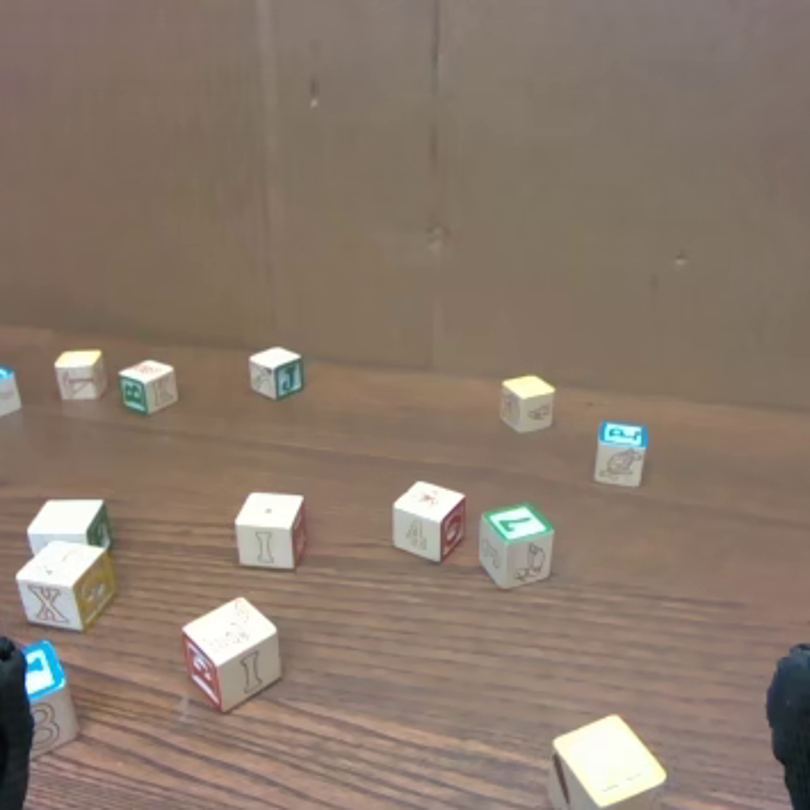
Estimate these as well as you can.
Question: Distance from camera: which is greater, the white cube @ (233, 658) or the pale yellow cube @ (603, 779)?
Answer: the white cube

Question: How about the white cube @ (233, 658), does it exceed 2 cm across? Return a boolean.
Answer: true

